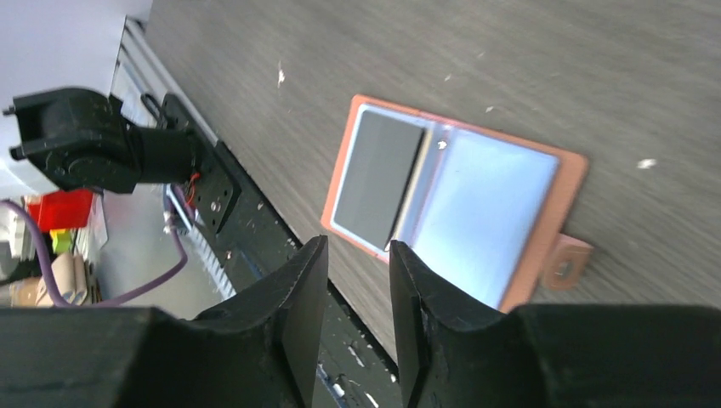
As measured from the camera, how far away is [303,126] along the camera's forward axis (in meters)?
0.311

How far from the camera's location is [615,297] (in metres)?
0.174

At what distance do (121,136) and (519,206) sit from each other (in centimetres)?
34.0

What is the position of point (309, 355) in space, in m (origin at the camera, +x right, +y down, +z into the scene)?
(-0.015, 0.041, 0.101)

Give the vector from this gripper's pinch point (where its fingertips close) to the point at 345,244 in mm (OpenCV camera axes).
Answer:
(-10, 13, 136)

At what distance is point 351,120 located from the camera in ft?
0.891

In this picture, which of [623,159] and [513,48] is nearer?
[623,159]

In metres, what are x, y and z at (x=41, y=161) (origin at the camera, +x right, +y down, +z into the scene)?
(-0.267, -0.037, 0.302)

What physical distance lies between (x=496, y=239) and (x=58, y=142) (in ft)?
1.136

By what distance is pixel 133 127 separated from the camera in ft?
1.195

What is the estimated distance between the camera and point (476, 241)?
0.685 feet

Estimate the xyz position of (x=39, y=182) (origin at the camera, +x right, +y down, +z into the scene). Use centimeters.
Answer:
(-27.8, -2.0, 31.3)

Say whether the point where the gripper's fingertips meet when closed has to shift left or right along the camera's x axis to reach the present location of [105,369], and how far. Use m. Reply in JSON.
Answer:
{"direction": "left", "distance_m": 0.018}

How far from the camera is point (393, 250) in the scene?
5.09 inches

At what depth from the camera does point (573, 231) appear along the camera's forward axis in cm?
18.4

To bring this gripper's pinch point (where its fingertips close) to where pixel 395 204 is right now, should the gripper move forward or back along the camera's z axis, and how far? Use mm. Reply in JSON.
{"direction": "forward", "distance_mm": 94}

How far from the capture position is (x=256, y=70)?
0.353 m

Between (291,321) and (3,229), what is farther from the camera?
(3,229)

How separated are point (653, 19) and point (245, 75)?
32.3cm

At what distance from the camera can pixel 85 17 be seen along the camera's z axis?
0.533 meters

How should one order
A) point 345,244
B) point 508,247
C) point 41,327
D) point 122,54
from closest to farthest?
1. point 41,327
2. point 508,247
3. point 345,244
4. point 122,54

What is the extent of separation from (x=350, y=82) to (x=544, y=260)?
0.181 meters

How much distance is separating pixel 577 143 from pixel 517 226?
5.1 centimetres

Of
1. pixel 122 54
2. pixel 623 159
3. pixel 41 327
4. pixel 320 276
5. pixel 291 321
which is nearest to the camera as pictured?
pixel 41 327

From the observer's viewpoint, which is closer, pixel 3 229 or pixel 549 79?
pixel 549 79

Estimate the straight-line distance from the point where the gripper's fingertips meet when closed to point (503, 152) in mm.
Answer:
104

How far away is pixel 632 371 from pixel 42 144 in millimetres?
393
